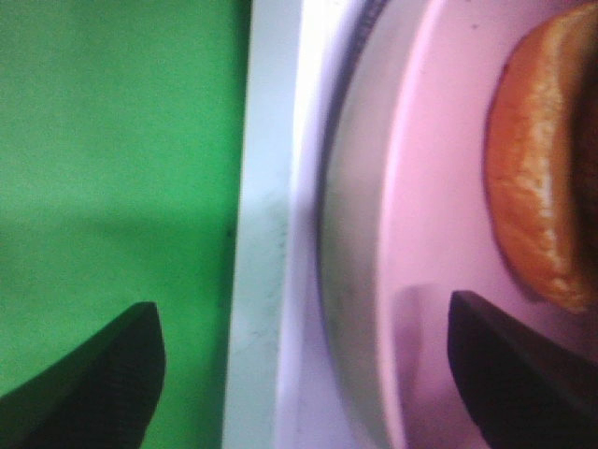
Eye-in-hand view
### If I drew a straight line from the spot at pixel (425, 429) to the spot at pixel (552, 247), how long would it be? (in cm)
Approx. 7.1cm

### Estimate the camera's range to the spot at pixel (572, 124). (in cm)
Approx. 14.0cm

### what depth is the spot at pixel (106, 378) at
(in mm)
Approx. 93mm

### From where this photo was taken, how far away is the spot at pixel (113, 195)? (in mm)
Approx. 140mm

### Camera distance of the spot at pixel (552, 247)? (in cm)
Approx. 14.6cm

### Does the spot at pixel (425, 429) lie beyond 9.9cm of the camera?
Yes

